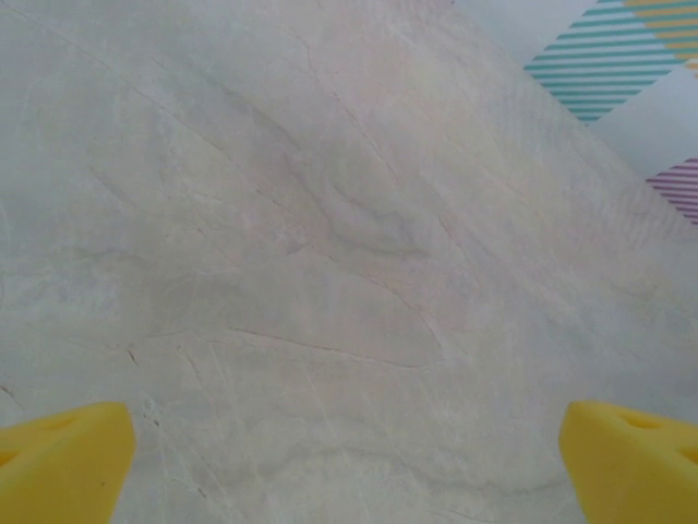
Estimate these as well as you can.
Would you say the spot at pixel column 196, row 412 or the spot at pixel column 341, row 234 is farther from the camera? -> spot at pixel column 341, row 234
Would you say the spot at pixel column 256, row 134 or the spot at pixel column 425, row 20 is farther from the camera? -> spot at pixel column 425, row 20
Would you say the spot at pixel column 378, row 50 or the spot at pixel column 205, row 507 is farther from the camera? -> spot at pixel column 378, row 50
What distance separates the spot at pixel column 470, row 93 from the camera in millimeters? Digits only. -> 332
How far is it from the spot at pixel column 470, row 93 over to the spot at pixel column 378, row 50 in millimeters? Digits only. -> 83
